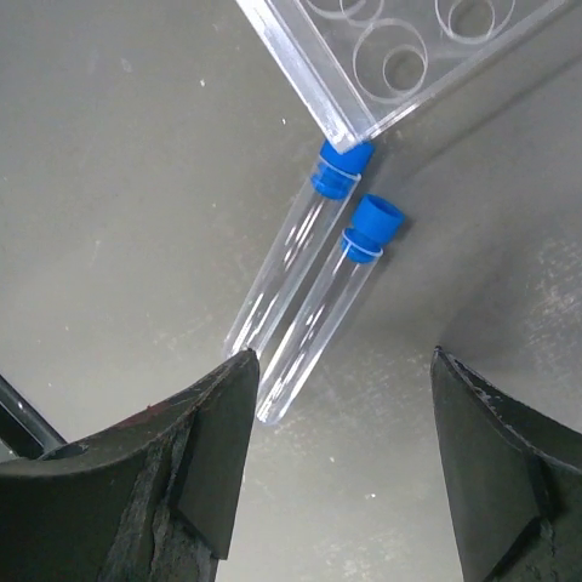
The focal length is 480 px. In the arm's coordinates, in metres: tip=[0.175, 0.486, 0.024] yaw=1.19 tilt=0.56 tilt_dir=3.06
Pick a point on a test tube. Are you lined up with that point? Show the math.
Test tube: pixel (376, 221)
Where the gripper would land: (349, 348)
Gap right in the picture ≈ 0.010 m
Gap up in the picture ≈ 0.045 m
Picture right, in the arm's axes = (cos(yaw), sin(yaw)) = (cos(1.19), sin(1.19)) = (0.372, 0.928)
Picture up, in the arm's axes = (-sin(yaw), cos(yaw)) = (-0.928, 0.372)
Move = gap right × picture right + gap up × picture up = 0.010 × (0.372, 0.928) + 0.045 × (-0.928, 0.372) = (-0.038, 0.026) m
Target = tip + move = (0.175, 0.486) + (-0.038, 0.026) = (0.137, 0.512) m
Distance to move = √((-0.038)² + 0.026²) = 0.046 m
Lined up (within 0.02 m)? 0.046 ≥ 0.02, so no
